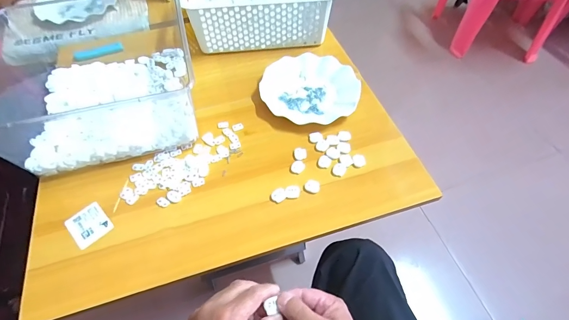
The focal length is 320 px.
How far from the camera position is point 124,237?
0.459 metres

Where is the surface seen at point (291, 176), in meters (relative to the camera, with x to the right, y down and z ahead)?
(0.011, 0.026, 0.510)

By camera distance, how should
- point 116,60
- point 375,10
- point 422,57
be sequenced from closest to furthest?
point 116,60 → point 422,57 → point 375,10

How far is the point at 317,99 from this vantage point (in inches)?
23.73

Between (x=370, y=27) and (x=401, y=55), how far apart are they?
10.65 inches

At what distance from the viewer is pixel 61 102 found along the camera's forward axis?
592 mm

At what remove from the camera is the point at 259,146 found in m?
0.549

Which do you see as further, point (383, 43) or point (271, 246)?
point (383, 43)

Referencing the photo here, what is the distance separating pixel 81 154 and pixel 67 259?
6.45 inches

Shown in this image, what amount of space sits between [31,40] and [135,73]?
1.032ft

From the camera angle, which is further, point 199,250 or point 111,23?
point 111,23

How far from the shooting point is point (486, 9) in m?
1.302

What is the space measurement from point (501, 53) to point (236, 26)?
5.888 ft

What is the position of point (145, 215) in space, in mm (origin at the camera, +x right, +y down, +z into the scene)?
(-209, 83, 477)

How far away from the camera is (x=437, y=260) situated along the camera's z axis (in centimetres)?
96.8

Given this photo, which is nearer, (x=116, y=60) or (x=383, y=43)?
(x=116, y=60)

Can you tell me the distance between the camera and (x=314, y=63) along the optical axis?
635mm

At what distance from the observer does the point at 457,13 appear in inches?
66.82

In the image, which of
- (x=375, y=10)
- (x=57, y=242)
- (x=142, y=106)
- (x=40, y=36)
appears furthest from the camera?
(x=375, y=10)

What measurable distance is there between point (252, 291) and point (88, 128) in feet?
1.397

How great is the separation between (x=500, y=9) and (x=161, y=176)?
1.986 metres

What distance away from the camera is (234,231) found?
494mm

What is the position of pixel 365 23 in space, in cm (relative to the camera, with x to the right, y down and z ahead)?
(48.4, -81.1, 189.3)
